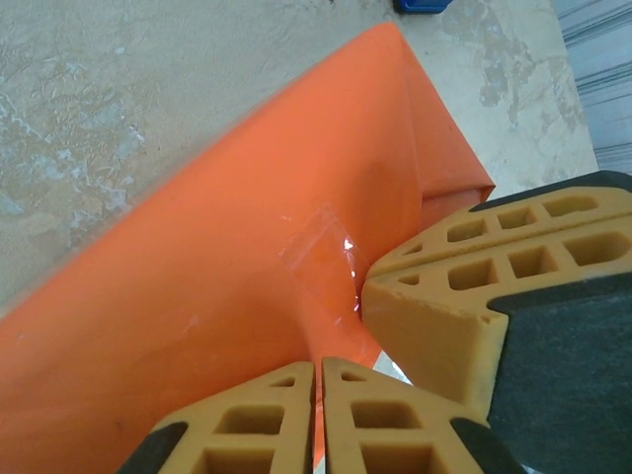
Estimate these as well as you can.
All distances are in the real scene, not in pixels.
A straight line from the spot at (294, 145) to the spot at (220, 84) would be 6.9 in long.
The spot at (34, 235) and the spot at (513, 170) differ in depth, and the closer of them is the spot at (34, 235).
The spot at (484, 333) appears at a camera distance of 2.7 in.
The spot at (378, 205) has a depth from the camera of 4.1 in.
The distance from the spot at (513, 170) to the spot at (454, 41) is 6.0 in.
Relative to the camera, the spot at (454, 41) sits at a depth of 14.7 in.
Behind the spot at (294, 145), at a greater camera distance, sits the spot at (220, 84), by 5.9 in.
